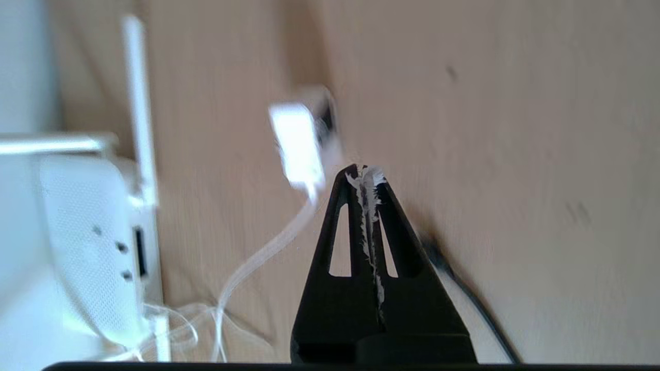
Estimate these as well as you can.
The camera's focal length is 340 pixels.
**From where this photo was taken, how far away is pixel x=567, y=20?**
211mm.

